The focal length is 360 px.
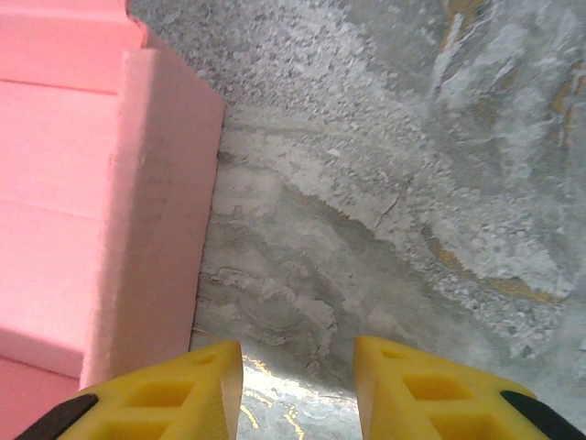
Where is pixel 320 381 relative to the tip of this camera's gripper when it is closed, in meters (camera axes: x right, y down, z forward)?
(0.007, 0.013, 0.015)

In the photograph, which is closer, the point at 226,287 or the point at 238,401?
the point at 238,401

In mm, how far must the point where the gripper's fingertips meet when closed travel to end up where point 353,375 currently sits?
19

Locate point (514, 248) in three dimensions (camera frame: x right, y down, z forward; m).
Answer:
(0.059, 0.008, 0.094)

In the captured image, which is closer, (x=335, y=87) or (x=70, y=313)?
(x=335, y=87)

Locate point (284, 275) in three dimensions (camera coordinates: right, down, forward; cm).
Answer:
(-0.3, 1.7, 10.9)

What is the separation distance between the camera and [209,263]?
11.4cm

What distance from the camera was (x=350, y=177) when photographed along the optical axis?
103 mm

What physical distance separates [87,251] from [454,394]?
0.117m

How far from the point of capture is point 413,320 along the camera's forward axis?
101mm

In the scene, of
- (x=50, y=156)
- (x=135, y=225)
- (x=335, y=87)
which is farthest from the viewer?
(x=50, y=156)

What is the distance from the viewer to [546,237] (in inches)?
3.65

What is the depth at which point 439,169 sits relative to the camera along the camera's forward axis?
3.83 inches

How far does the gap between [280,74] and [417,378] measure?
87 mm

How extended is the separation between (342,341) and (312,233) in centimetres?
3.3

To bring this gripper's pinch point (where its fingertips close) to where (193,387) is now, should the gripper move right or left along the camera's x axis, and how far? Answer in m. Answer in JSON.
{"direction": "left", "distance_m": 0.020}

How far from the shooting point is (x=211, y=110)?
9.9cm

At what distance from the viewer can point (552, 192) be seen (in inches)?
3.61

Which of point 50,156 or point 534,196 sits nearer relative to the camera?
point 534,196

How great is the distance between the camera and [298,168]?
10.6 cm

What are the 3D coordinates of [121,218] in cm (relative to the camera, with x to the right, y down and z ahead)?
(-3.5, 0.0, 7.2)

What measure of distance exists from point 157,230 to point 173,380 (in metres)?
0.033

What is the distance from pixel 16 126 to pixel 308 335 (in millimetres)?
125

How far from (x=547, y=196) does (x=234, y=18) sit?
10.1 cm

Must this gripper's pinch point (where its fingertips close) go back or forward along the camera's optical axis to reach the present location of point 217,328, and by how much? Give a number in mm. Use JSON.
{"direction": "forward", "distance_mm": 21}

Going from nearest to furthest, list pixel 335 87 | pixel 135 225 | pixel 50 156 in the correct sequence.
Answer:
1. pixel 135 225
2. pixel 335 87
3. pixel 50 156

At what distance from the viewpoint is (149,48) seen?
73 millimetres
